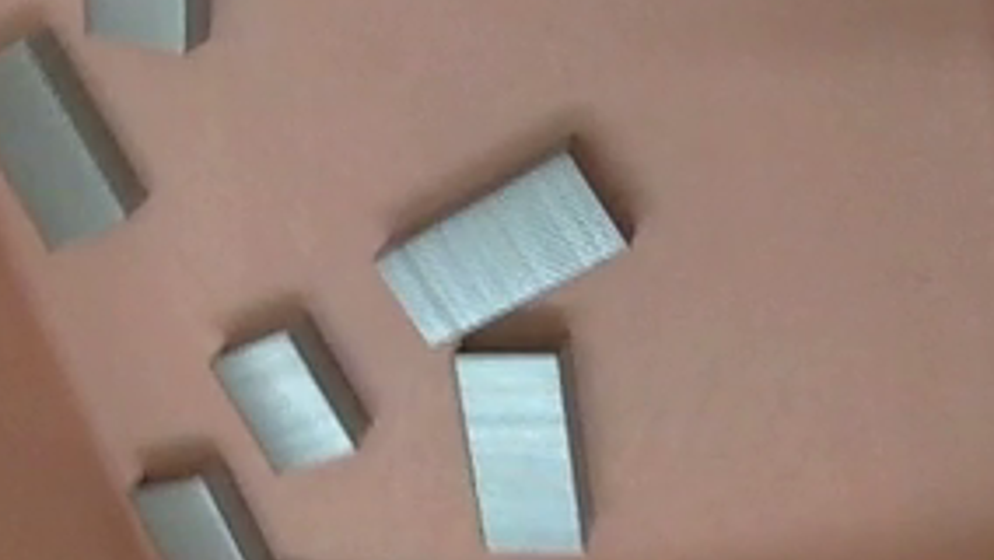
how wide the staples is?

1.3 centimeters

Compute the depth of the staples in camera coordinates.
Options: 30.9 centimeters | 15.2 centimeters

15.2 centimeters

